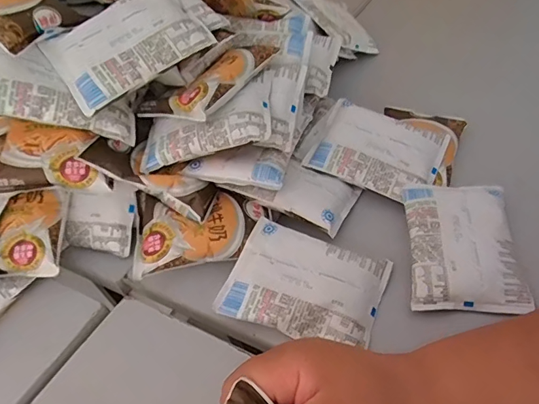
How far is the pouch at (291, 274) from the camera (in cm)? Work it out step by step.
Edges: (234, 264), (377, 311)
True size ≈ 13.0 cm
Size in the image = sqrt((377 - 234)^2 + (311 - 264)^2) = 151 px
Focal length ≈ 450 px
Depth = focal length * true size / size in the image = 450 * 13.0 / 151 = 38.7 cm
